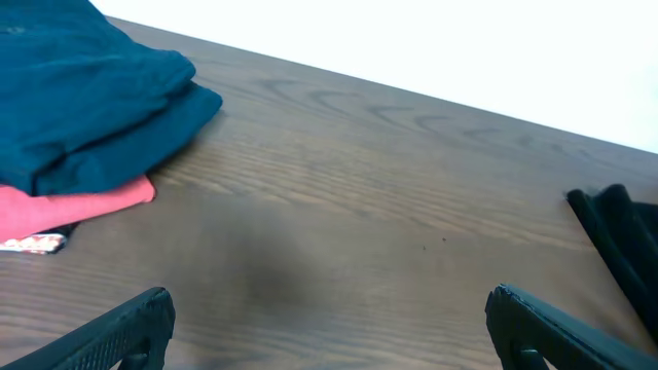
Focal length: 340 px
Measured only along the gripper's pointing direction, how far away from the fingertips is the red garment seen at <30, 244> in millimetres? Format: JSON
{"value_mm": 181}
Where is the red garment seen at <30, 244> left-right relative to the gripper fingers, and how far in millimetres? Format: JSON Use signs: + is right.
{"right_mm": -280}
